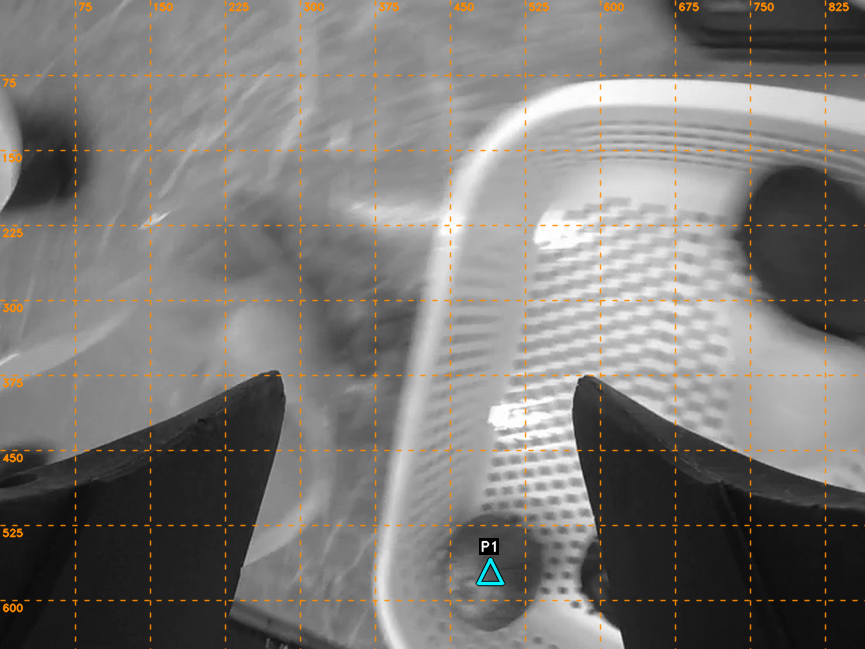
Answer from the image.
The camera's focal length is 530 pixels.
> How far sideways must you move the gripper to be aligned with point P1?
34mm right
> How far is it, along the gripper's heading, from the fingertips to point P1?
6mm
